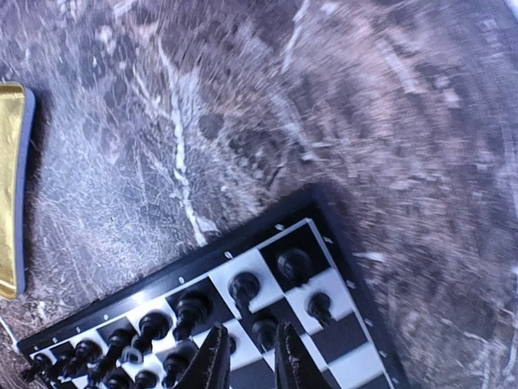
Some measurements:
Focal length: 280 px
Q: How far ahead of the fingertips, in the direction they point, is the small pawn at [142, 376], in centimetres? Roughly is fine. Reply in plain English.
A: Along the gripper's pointing direction, the small pawn at [142, 376] lies ahead of the fingertips by 2 centimetres.
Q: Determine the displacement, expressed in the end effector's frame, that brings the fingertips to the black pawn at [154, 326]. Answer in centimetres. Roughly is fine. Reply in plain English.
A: The fingertips will meet the black pawn at [154, 326] after a gripper-frame move of 6 centimetres to the left, 4 centimetres down and 3 centimetres forward.
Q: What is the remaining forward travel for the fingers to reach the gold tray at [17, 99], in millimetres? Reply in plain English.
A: For the fingertips to be even with the gold tray at [17, 99], the arm must advance 115 millimetres.
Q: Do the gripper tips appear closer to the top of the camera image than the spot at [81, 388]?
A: Yes.
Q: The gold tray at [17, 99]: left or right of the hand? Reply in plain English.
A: Relative to the gripper, the gold tray at [17, 99] is on the left.
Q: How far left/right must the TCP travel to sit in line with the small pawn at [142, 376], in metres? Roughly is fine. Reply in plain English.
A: To line the gripper up with the small pawn at [142, 376], it needs to move 0.07 metres to the left.
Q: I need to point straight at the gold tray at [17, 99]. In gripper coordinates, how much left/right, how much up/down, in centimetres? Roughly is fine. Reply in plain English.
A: To center the gold tray at [17, 99] on the tool axis, the gripper moves 19 centimetres to the left and 9 centimetres up.
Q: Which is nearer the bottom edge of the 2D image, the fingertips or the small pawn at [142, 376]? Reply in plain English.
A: The small pawn at [142, 376] is closer to the bottom edge than the fingertips.
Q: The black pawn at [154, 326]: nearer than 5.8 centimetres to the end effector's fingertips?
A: No
